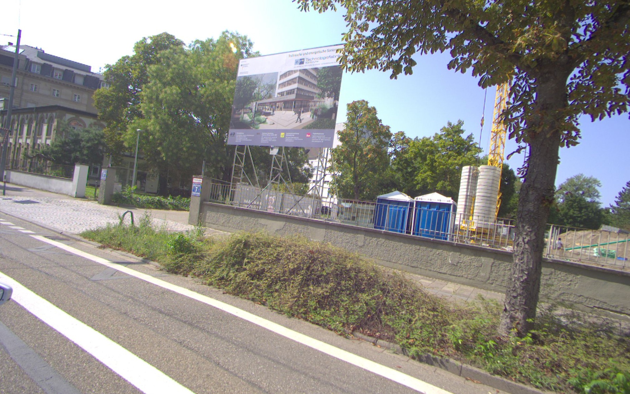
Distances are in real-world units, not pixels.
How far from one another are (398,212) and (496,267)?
3239 millimetres

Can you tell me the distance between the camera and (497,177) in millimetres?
27127

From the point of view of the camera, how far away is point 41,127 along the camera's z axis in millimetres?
37224

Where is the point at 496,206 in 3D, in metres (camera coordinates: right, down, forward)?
(15.20, 0.06, 27.32)

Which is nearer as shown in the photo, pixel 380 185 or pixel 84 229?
pixel 84 229

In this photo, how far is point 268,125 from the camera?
12491 millimetres

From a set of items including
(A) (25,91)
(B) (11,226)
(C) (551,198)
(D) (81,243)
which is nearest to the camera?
(C) (551,198)

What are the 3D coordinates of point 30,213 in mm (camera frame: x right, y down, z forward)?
(-10247, 262, 11593)

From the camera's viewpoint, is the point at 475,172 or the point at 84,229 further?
the point at 475,172

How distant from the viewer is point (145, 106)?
82.0 feet

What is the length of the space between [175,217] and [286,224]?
754 cm

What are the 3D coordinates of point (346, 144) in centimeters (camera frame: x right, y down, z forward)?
(374, -728, 4026)

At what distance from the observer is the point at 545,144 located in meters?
4.14

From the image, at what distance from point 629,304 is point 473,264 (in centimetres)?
291

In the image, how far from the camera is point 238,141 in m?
13.3

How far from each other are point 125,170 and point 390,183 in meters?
32.1

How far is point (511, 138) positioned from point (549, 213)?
1.32 meters

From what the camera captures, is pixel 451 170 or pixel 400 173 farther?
pixel 400 173

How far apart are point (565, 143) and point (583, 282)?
4.19 metres

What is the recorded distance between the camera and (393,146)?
39.2 m

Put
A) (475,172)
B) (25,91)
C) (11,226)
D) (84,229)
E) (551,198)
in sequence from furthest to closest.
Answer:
(25,91)
(475,172)
(84,229)
(11,226)
(551,198)

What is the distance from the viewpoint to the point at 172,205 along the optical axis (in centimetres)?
1947

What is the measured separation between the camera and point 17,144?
131 ft
